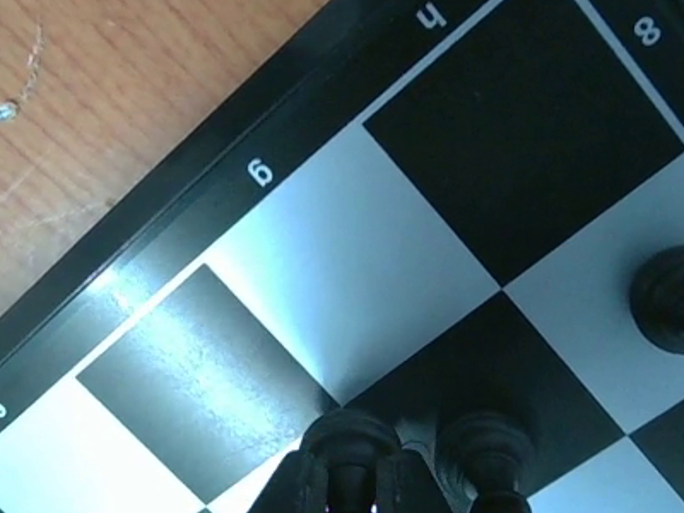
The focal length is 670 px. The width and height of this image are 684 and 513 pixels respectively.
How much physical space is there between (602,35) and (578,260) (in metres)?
0.031

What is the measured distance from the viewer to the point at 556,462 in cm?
10.6

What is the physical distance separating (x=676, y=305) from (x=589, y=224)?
1.6 cm

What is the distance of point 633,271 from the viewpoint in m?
0.095

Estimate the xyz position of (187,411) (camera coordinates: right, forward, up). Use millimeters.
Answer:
(-25, 110, -25)

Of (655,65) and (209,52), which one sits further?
(209,52)

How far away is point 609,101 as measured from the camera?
8.9 centimetres

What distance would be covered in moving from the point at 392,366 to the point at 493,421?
1.7 centimetres

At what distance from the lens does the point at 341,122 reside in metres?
0.093

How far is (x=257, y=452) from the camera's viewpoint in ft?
0.364

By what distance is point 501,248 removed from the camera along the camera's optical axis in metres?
0.096

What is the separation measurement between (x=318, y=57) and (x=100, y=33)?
4.2 centimetres

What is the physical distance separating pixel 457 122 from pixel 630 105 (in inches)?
0.90

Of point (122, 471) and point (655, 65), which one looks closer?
point (655, 65)

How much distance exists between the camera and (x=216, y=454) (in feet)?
0.367

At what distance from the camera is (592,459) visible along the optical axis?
105 millimetres

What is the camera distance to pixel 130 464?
0.115 meters

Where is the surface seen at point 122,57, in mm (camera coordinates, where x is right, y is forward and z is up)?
(-36, 111, 33)

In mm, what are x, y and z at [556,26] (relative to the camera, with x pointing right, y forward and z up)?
(28, 87, 30)
